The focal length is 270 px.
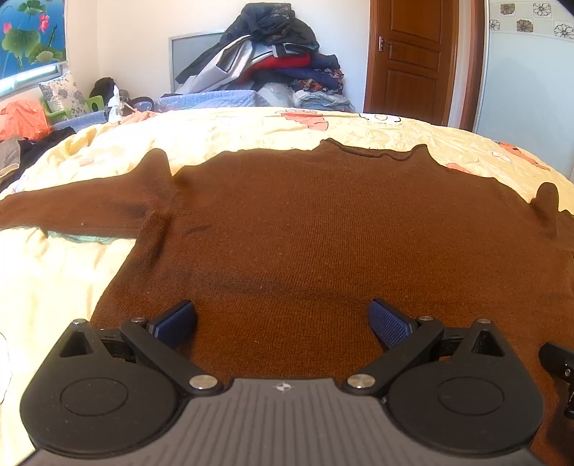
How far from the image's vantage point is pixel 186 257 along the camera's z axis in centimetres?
17.3

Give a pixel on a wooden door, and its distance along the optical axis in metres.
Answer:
(409, 61), 1.823 metres

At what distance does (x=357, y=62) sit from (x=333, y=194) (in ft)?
7.567

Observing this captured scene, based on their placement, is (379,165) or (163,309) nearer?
(163,309)

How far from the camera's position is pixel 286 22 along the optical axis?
1470mm

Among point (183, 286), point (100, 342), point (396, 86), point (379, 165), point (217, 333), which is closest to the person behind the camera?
point (100, 342)

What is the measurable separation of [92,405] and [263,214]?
18.5cm

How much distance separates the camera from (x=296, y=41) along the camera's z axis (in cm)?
148.1

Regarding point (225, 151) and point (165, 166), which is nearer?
point (165, 166)

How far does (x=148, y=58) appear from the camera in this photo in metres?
1.893

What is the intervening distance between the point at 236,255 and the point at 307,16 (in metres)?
2.401

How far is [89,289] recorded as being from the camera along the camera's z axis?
15.0 cm

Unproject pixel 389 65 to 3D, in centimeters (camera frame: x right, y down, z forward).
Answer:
(92.4, -153.7, 187.2)

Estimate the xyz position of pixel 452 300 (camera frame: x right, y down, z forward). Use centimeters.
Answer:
(10.9, 4.0, 14.7)

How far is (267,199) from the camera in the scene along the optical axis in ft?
0.761

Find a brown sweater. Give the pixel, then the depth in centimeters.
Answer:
(305,233), 19.7 centimeters

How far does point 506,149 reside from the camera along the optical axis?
50.6cm

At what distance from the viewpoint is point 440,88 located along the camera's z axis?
75.67 inches

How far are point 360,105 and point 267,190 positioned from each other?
7.600 ft
